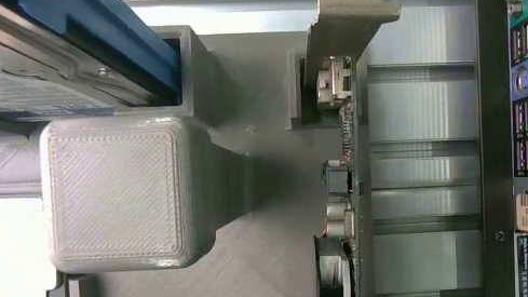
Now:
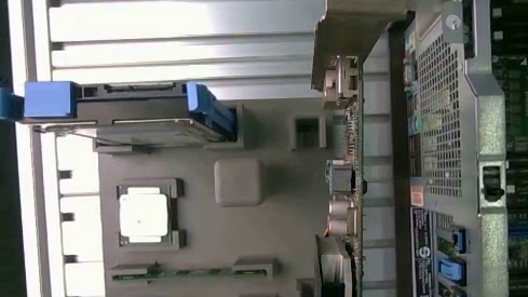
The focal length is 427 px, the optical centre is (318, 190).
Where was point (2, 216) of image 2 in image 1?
out of view
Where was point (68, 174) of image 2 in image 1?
out of view
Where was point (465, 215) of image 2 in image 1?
out of view
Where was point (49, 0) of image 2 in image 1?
out of view
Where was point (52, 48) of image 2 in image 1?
out of view
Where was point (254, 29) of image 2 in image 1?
out of view
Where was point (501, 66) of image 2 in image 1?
out of view
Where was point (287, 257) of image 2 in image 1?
out of view
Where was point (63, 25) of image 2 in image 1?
out of view
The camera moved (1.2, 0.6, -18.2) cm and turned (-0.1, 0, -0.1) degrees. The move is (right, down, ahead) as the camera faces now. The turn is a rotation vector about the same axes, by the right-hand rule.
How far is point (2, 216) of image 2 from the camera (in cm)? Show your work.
Match in image 1: out of view, so can't triangulate
Estimated depth ≈ 136.1 cm
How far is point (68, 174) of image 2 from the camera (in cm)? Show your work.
Match in image 1: out of view, so can't triangulate
Estimated depth ≈ 40.3 cm
